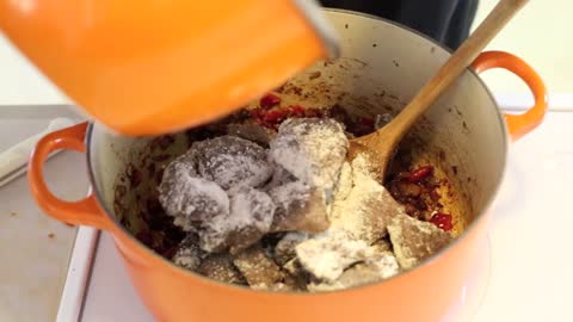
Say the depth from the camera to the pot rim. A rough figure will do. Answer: In camera coordinates, the pot rim has a depth of 62 cm.
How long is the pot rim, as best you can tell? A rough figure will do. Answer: The longest side of the pot rim is approximately 23 cm.
